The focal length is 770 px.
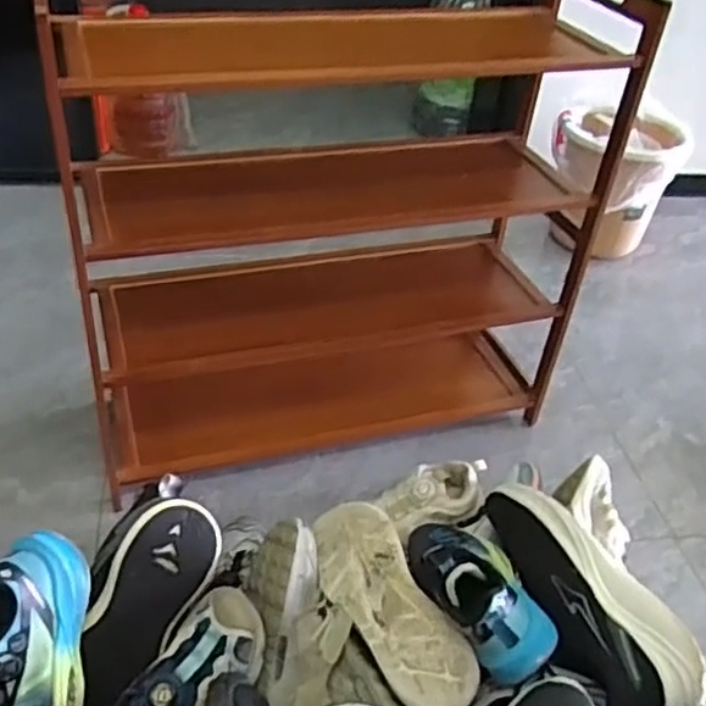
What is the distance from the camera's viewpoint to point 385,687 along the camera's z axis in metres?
0.806

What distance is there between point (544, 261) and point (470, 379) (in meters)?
0.509

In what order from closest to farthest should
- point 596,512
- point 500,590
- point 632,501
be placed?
point 500,590 → point 596,512 → point 632,501

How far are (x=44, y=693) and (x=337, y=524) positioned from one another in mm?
376

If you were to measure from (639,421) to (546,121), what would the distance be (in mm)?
689

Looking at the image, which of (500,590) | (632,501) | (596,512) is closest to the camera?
(500,590)

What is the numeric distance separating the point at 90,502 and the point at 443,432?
0.558m

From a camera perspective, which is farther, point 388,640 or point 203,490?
point 203,490

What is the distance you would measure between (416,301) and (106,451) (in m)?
0.527

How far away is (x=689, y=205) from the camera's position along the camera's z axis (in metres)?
1.927

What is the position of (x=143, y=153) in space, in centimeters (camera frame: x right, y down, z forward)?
(-50.4, -48.1, 181.8)

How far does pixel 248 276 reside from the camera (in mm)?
1218

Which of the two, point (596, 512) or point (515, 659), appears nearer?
point (515, 659)

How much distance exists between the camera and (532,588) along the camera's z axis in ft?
2.852

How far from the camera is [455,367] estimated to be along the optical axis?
1.239 metres

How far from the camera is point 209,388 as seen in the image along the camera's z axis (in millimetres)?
1234

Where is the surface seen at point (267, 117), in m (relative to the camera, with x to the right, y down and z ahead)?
(-0.252, -0.694, 2.237)

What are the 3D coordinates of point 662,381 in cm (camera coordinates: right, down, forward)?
(55.9, 5.0, 140.3)

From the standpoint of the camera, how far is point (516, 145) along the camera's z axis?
104.7cm

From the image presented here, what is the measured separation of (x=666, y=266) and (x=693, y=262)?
5.5 cm

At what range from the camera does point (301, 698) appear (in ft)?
2.645

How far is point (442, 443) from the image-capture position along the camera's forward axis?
125.1 centimetres

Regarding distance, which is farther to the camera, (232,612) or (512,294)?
(512,294)
